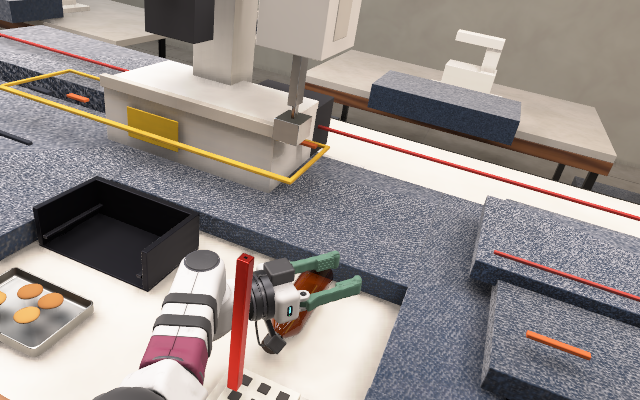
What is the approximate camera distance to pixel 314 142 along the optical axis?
121.2 centimetres

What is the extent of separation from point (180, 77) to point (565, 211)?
1.171 metres

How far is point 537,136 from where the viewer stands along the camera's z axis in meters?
2.397

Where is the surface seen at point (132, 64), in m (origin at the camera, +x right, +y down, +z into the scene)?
(-0.645, -0.466, 1.626)

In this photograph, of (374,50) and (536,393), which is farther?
(374,50)

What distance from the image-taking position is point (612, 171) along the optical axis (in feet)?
13.117

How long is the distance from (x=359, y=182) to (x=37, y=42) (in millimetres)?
1299

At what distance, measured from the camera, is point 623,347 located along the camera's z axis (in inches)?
30.16

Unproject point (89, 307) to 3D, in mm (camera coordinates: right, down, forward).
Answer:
(-381, 178, 782)

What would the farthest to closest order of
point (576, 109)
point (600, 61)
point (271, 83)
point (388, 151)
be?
1. point (600, 61)
2. point (576, 109)
3. point (388, 151)
4. point (271, 83)

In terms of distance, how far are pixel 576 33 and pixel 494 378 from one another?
407.0 cm

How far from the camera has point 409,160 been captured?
1567 mm

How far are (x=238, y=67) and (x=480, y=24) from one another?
138.20 inches

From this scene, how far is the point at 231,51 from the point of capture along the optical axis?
1221 mm

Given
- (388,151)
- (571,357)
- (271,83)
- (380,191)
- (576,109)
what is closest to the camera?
(571,357)

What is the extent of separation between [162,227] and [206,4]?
460mm

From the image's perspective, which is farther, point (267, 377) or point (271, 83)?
point (271, 83)

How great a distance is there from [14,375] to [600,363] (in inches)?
34.29

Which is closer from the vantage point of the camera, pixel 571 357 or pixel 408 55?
pixel 571 357

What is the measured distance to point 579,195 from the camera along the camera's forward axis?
1526mm

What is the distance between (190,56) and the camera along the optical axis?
5138 millimetres

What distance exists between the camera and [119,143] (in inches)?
48.77

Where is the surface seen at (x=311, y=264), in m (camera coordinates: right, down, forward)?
(-0.013, 0.099, 0.728)
